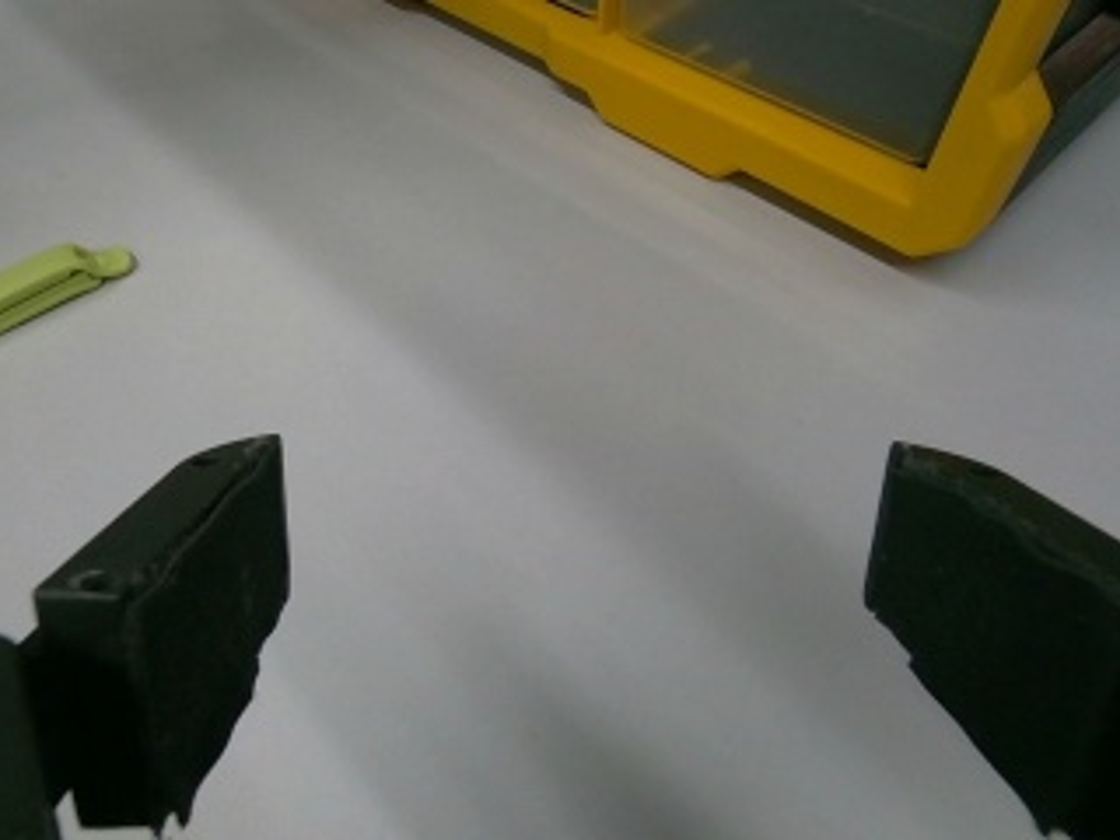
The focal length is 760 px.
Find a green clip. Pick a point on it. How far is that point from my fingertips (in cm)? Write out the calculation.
Where the fingertips would meet: pixel (563, 464), depth: about 11.2 cm
Green clip: pixel (68, 271), depth: about 22.9 cm
Forward = object depth - fingertip depth = 22.9 - 11.2 = 11.7 cm
Right of the fingertips: about -14.1 cm
Down from the fingertips: about -5.2 cm
Distance = sqrt(forward^2 + right^2 + down^2) = sqrt(11.7^2 + (-14.1)^2 + (-5.2)^2) = 19.0 cm
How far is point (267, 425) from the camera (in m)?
0.204
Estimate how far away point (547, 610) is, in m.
0.168
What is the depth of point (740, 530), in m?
0.175
